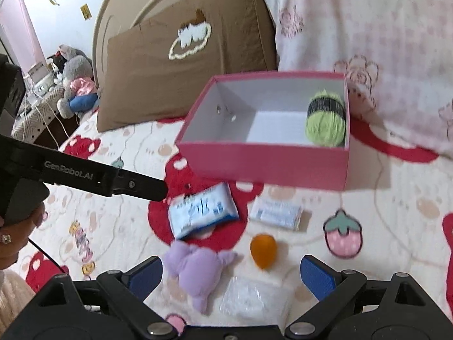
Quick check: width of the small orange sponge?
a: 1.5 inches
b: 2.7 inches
a
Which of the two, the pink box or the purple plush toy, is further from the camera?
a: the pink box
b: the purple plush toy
a
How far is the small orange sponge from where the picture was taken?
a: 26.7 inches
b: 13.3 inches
b
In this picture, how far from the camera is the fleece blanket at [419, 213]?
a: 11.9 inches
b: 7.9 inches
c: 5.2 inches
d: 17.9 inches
a
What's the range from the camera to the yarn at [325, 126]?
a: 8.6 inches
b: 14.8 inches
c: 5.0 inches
b
